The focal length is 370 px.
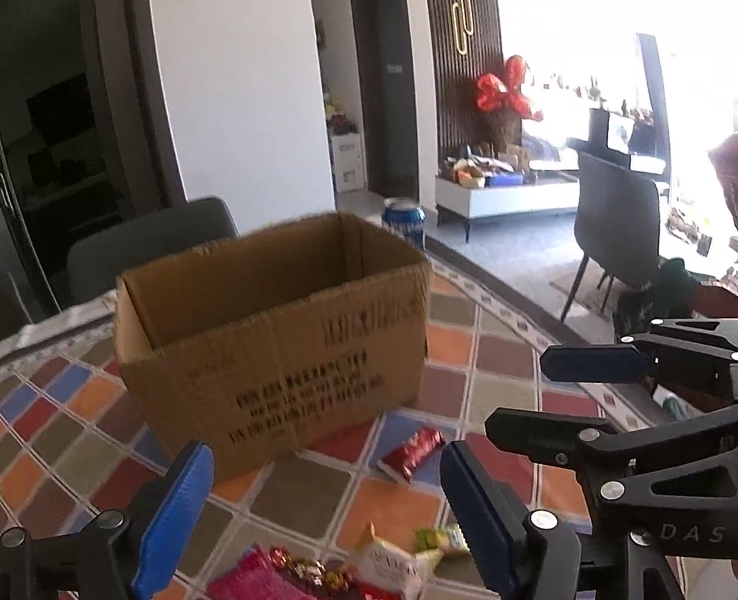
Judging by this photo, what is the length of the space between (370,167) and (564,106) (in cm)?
201.6

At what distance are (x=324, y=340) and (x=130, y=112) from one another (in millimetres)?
1475

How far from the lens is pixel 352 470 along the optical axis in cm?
28.5

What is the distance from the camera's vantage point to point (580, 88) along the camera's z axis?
2.660 metres

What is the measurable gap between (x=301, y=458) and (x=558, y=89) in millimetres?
3519

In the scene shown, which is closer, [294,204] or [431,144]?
[294,204]

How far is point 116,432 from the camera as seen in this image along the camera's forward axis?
313 mm

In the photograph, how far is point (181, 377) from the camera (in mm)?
206

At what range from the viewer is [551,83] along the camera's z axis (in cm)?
252.8

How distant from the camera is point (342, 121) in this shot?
3.494 metres

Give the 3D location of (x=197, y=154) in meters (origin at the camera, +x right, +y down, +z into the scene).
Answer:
(-0.611, -0.560, 1.203)

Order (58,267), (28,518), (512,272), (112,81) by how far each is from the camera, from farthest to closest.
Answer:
(58,267), (512,272), (112,81), (28,518)

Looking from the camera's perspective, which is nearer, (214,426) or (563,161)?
(214,426)

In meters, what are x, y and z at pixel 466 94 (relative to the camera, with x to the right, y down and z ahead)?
(0.733, -1.501, 2.343)

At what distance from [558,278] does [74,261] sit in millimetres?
2293

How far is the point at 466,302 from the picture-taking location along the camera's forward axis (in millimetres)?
503

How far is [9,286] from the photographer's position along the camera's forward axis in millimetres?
556

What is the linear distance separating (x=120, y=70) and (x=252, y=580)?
163.6cm

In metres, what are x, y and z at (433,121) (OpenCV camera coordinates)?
(0.484, -1.293, 2.444)

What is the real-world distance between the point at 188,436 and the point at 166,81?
4.329 ft

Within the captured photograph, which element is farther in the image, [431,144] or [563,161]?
[563,161]

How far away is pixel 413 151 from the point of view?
2.932 meters

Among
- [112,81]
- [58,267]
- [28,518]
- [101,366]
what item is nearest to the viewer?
[28,518]
